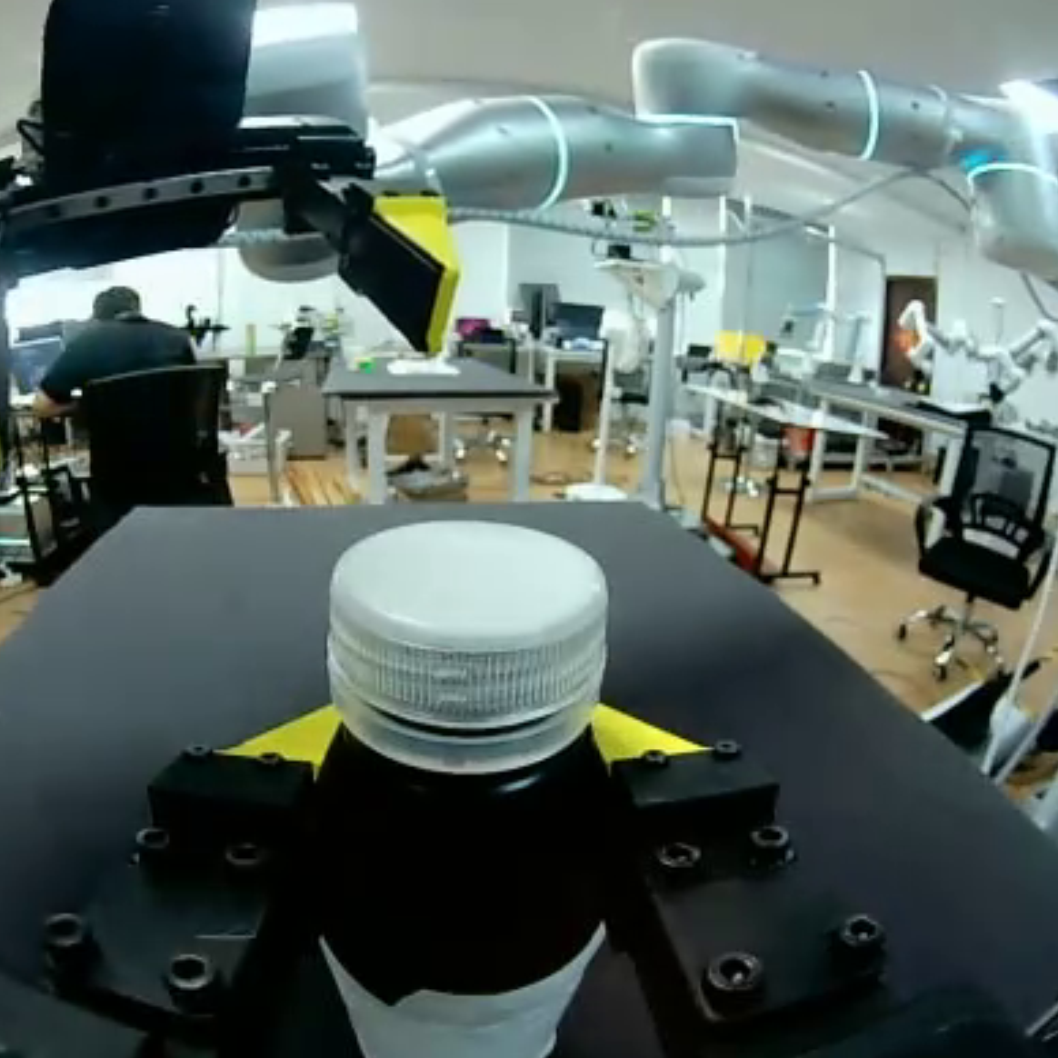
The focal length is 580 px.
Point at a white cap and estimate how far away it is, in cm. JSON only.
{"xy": [464, 623], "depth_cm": 7.8}
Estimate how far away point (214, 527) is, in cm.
64.3
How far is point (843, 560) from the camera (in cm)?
243.0
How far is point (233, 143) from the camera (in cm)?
15.2
